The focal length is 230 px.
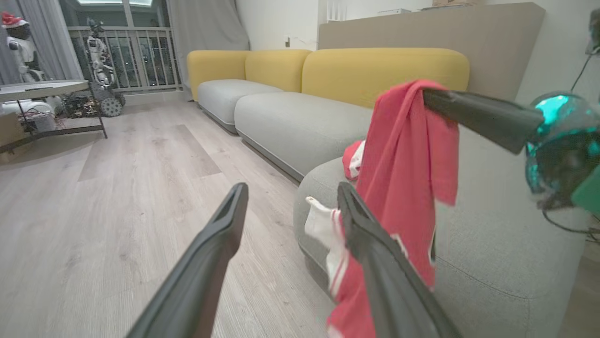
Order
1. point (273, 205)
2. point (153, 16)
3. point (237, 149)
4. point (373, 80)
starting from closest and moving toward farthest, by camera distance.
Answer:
point (273, 205) → point (373, 80) → point (237, 149) → point (153, 16)

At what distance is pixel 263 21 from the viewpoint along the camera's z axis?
292.9 centimetres

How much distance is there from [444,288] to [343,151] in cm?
60.0

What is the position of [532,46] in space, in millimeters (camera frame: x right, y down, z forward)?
(1107, -537, 1004)

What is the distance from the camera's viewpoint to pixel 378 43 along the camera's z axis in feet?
5.242

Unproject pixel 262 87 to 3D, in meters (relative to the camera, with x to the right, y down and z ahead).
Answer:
(-0.322, -0.660, 2.066)

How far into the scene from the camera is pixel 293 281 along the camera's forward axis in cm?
71.0

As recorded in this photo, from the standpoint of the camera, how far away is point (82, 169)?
1384mm

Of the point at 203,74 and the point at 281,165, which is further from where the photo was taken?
the point at 203,74

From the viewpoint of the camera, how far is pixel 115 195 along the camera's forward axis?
1.128 m

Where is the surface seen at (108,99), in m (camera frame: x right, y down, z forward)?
(-2.148, -0.695, 2.531)

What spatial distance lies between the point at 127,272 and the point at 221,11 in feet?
11.540

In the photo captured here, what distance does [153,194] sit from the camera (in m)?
1.148

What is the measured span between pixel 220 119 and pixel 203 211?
1.258 metres

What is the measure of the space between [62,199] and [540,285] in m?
1.729

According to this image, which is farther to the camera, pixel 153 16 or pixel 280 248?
pixel 153 16

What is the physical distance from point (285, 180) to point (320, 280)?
65.7cm

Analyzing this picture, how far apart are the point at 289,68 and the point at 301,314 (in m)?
1.922

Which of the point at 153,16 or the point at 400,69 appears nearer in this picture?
the point at 400,69

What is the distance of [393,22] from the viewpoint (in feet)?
4.810

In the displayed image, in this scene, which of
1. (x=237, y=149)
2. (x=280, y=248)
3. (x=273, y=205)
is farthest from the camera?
(x=237, y=149)

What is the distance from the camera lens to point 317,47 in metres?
2.207

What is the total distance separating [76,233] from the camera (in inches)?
34.72
